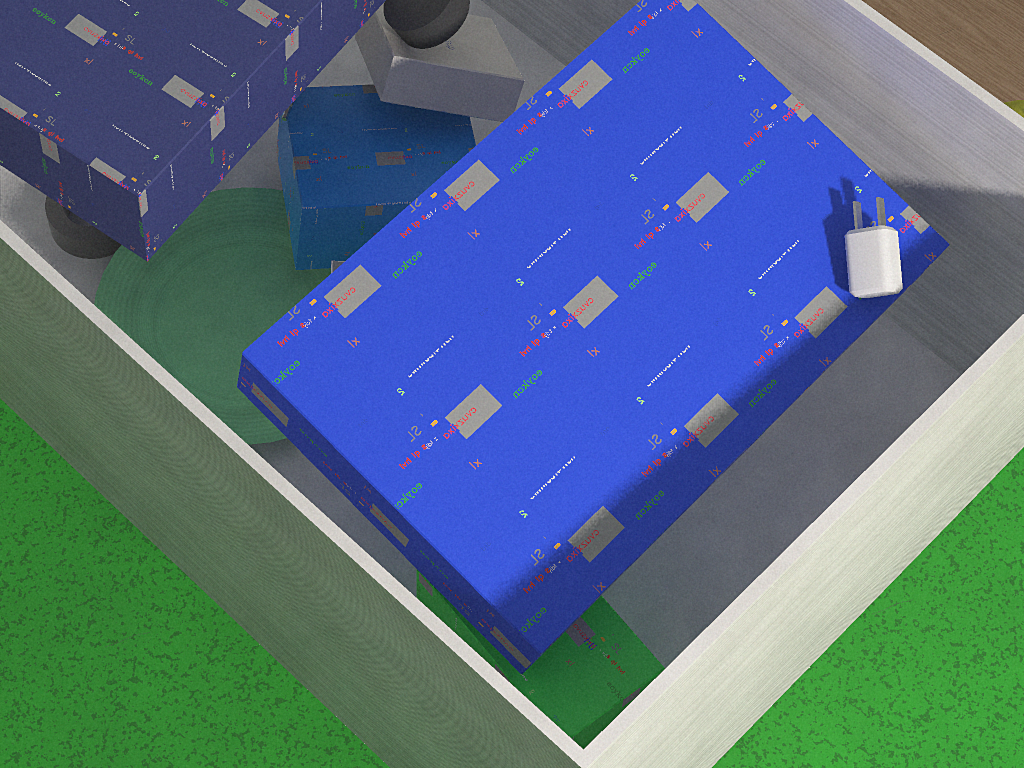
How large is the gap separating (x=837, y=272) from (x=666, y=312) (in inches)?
3.66

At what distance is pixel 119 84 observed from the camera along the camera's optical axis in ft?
3.799

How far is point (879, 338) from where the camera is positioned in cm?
132.1

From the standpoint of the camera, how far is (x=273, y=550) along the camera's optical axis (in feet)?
3.549

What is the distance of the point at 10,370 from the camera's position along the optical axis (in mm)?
1226

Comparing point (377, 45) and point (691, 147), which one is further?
point (377, 45)

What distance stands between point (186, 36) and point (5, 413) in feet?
0.818

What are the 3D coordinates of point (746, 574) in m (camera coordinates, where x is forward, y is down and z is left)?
(1.243, 0.103, -0.127)

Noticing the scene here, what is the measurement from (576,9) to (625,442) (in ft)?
1.149

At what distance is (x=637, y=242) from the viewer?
45.17 inches

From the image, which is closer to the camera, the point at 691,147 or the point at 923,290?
the point at 691,147

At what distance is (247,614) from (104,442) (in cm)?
11.6

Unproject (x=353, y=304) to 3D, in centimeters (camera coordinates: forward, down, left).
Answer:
(111.3, -3.9, 7.7)

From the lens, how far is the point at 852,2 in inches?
45.86

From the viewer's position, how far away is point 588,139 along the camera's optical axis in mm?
1160

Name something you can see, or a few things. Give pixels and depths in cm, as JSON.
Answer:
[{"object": "box", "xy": [358, 166], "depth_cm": 128.2}]

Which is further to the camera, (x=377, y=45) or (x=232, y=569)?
(x=377, y=45)

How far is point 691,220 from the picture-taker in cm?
115.6
